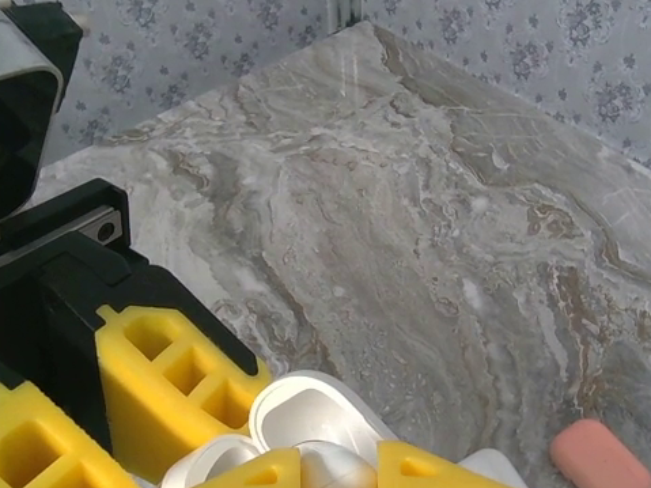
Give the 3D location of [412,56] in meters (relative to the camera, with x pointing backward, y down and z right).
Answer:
(-0.712, -0.247, 0.115)

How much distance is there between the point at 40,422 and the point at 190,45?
0.69m

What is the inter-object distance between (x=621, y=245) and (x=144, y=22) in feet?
1.93

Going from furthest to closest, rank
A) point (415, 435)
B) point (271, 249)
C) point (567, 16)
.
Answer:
point (567, 16) → point (271, 249) → point (415, 435)

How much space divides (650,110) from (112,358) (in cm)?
58.0

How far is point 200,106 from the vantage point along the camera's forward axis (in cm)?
66.6

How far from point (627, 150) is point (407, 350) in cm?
35.6

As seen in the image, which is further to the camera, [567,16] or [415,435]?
[567,16]

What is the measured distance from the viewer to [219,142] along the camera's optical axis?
2.017 feet

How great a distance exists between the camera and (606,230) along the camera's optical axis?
0.49 meters

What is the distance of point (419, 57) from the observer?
0.71 metres

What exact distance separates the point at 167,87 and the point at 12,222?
0.64m

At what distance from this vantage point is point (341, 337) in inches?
16.95

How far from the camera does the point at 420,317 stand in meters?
0.44

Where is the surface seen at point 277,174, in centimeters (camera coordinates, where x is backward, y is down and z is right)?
(-57.1, -7.3, -5.0)

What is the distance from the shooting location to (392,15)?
2.524 ft

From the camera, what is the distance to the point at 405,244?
49.4cm

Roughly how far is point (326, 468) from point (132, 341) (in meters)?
0.07

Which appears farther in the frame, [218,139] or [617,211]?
[218,139]

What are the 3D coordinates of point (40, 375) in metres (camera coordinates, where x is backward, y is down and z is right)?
(-0.141, 0.035, -0.077)

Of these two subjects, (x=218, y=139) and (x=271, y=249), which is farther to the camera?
(x=218, y=139)

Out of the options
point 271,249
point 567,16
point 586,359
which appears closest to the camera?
point 586,359

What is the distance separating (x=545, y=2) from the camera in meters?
0.57
